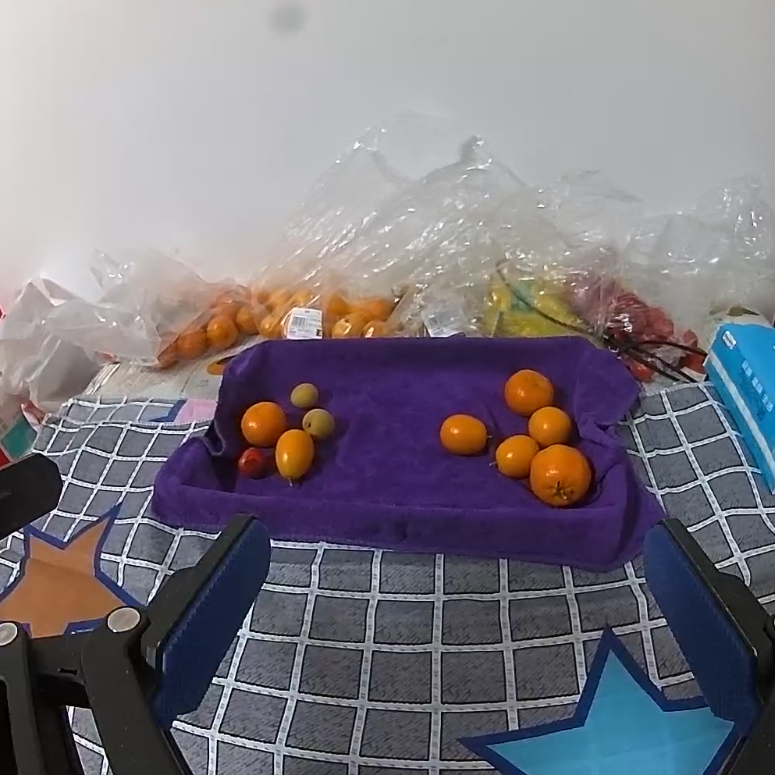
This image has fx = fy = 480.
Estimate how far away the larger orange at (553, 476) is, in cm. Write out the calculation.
True span ≈ 4.4 cm
Endpoints: (529, 476), (591, 476)
Apparent span = 591 - 529 = 62 px
Depth = focal length × true span / apparent span = 480 × 4.4 / 62 = 34.1 cm
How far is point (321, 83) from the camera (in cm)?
44.8
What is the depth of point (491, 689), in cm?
23.7
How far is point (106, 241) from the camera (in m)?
0.553
